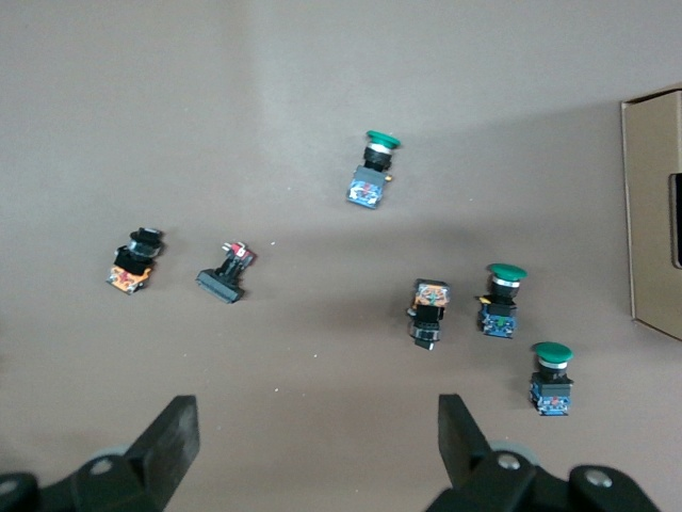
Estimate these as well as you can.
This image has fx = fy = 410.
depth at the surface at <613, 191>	45cm
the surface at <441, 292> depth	45cm
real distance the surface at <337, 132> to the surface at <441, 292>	21cm
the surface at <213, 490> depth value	54cm
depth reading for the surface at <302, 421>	52cm
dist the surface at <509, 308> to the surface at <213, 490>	44cm
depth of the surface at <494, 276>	45cm
